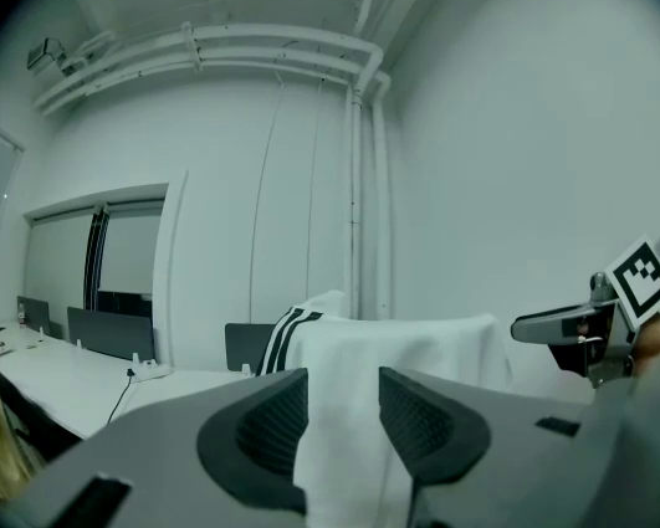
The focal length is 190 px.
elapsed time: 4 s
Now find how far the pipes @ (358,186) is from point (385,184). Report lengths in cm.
Around 19.4 centimetres.
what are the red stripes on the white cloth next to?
The stripes are black, not red.
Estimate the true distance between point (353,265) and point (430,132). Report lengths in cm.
Around 104.9 centimetres.
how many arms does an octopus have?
An octopus has eight arms.
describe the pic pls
A gripper's dark jaws face a white cloth with black stripes in a white-walled room with desks, a window and pipes running up the wall.
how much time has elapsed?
4 seconds have elapsed.
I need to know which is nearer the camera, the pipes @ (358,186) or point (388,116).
The pipes @ (358,186).
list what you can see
A white cloth with black stripes, gripper jaws, white pipes, a window, white desks with dark dividers, and a black-and-white square marker.
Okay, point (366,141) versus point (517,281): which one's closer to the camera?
Point (517,281).
